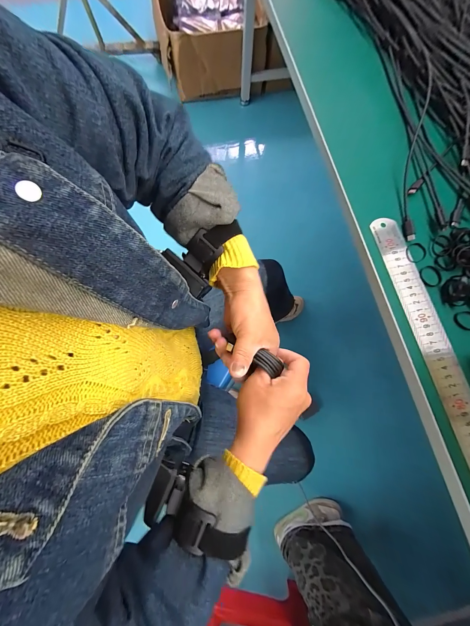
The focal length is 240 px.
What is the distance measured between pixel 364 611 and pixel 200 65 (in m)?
2.110

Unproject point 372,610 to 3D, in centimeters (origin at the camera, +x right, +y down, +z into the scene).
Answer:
(27.7, 60.1, 49.3)

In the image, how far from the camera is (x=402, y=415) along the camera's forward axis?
84.8 centimetres

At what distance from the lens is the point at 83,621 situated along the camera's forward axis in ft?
0.484

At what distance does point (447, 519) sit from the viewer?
69.2 centimetres

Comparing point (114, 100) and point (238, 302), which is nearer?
point (114, 100)

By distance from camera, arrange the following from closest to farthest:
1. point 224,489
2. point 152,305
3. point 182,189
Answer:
point 152,305 < point 224,489 < point 182,189

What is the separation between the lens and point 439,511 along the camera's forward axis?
705 millimetres

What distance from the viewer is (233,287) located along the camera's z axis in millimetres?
272

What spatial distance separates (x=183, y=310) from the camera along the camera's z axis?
0.217 meters

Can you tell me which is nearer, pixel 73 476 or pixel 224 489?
pixel 73 476

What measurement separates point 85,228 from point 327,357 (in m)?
1.061

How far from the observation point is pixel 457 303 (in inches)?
11.68

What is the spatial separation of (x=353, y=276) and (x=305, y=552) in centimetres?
94.4

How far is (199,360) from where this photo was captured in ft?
1.045

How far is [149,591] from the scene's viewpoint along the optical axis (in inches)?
7.37

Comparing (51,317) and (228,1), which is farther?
(228,1)

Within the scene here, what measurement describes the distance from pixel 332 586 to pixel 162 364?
2.320 feet

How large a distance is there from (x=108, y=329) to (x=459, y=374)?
1.183 ft

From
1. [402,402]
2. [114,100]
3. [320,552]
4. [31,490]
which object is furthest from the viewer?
[402,402]

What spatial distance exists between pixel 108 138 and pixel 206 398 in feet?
1.269

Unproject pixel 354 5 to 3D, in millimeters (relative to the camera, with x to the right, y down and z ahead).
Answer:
(220, -568, 451)

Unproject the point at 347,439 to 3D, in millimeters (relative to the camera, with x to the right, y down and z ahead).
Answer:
(415, 468, 903)
